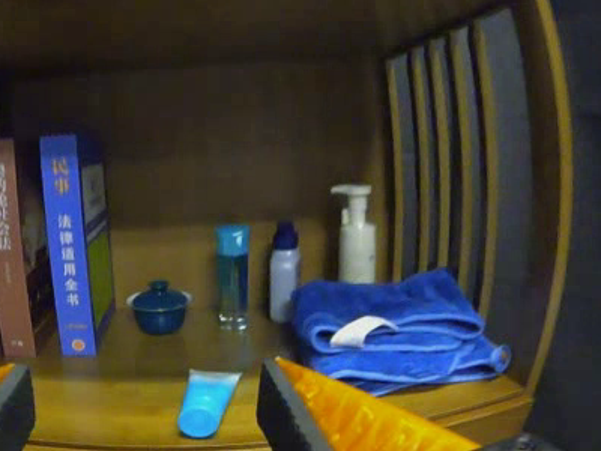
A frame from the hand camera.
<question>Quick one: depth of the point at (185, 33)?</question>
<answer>Its depth is about 16.5 inches.</answer>
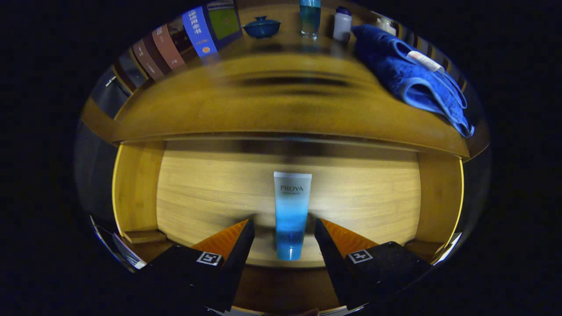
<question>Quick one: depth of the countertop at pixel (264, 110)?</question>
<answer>Its depth is about 3.5 inches.</answer>
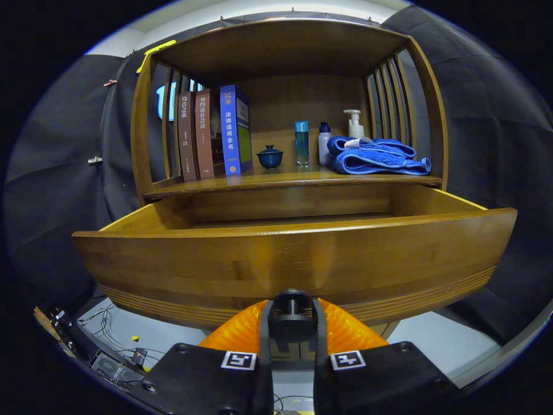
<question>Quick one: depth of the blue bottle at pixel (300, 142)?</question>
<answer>Its depth is about 19.6 inches.</answer>
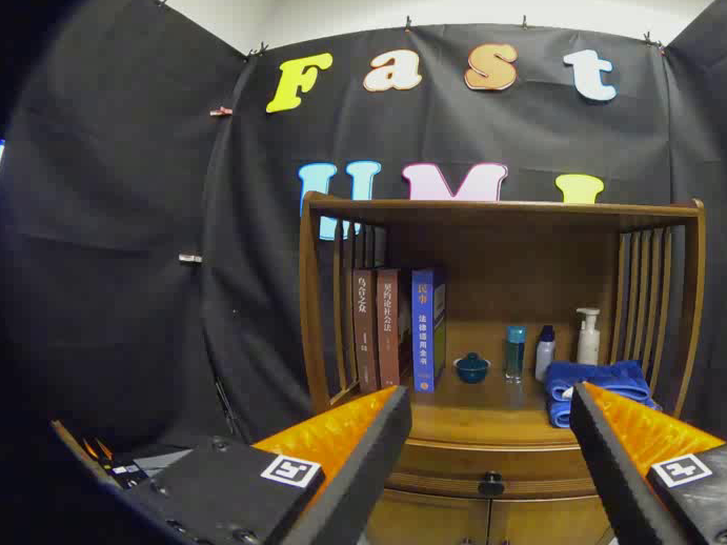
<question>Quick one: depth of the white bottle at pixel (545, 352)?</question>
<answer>Its depth is about 23.3 inches.</answer>
